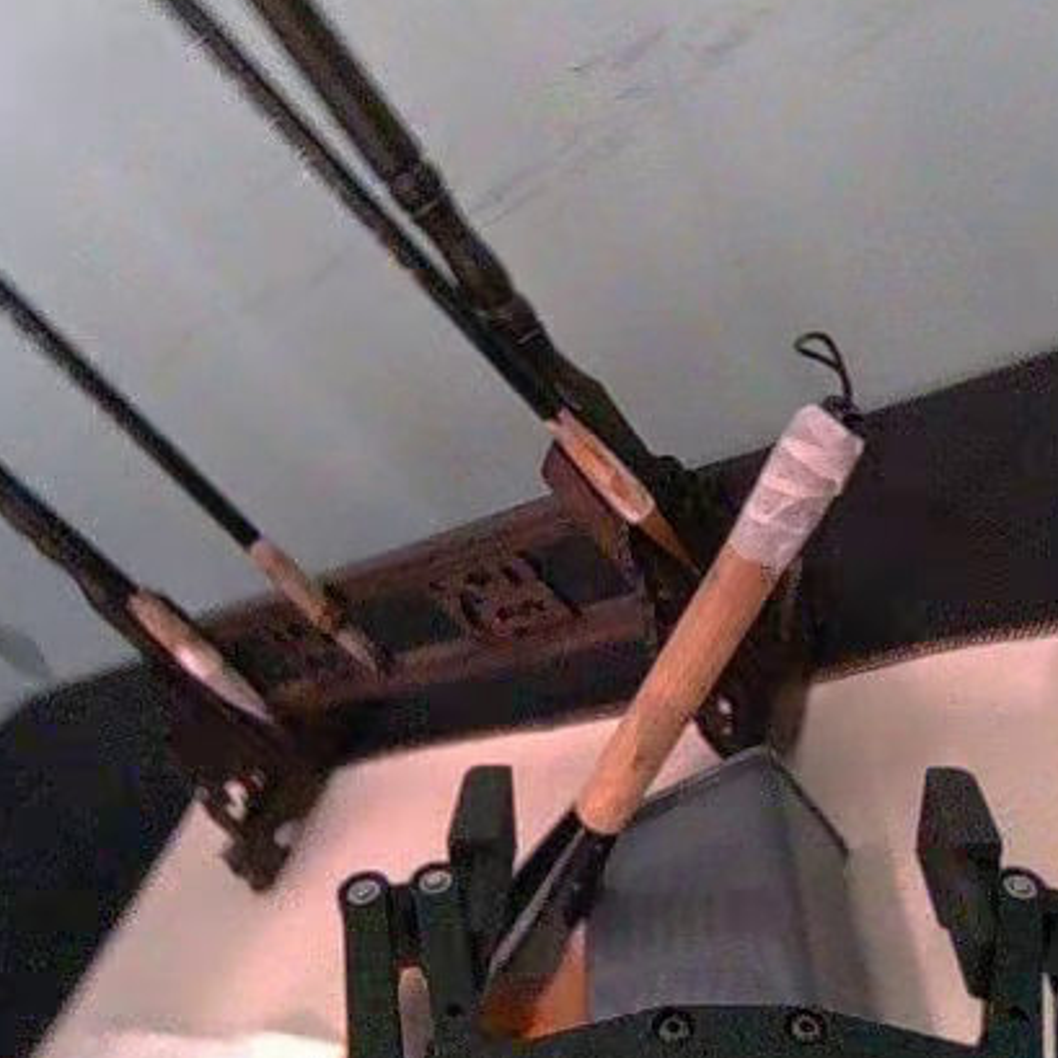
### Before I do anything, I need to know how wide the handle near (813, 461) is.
1.3 cm

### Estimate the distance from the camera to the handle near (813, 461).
19.1 cm

